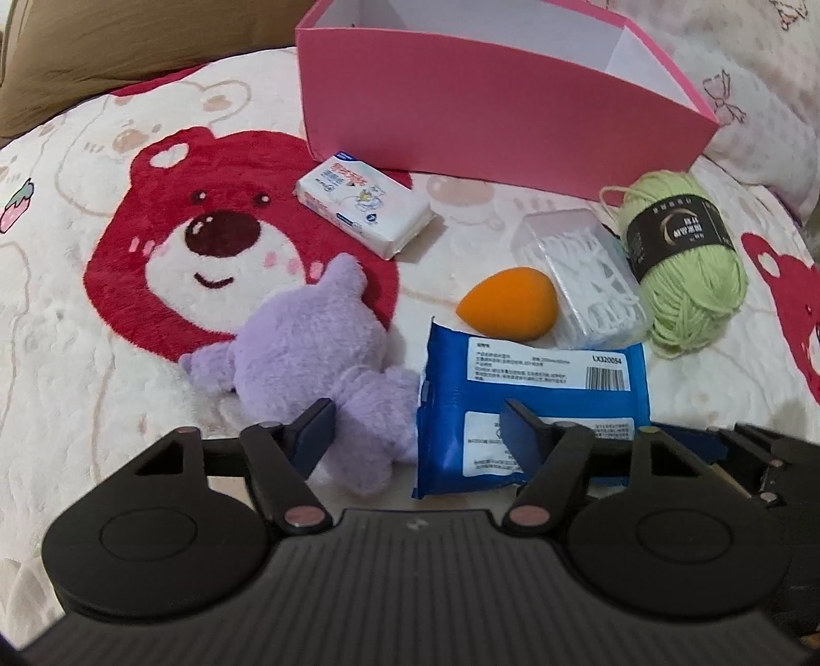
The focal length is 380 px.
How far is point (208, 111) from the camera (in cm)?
27.9
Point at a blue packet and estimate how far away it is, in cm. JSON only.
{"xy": [471, 373], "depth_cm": 17.1}
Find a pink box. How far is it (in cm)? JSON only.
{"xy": [556, 96], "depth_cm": 18.9}
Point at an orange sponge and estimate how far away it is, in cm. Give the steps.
Pixel: (513, 306)
Opposite edges: (473, 328), (554, 287)
Apparent span = sqrt((554 - 473)^2 + (328 - 287)^2) = 91 px
Actual span: about 4.7 cm
Distance from the camera = focal length * actual span / apparent span = 380 * 4.7 / 91 = 19.6 cm
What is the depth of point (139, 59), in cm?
28.1
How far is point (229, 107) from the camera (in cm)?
28.2
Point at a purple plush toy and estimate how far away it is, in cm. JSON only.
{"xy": [314, 343], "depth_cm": 15.5}
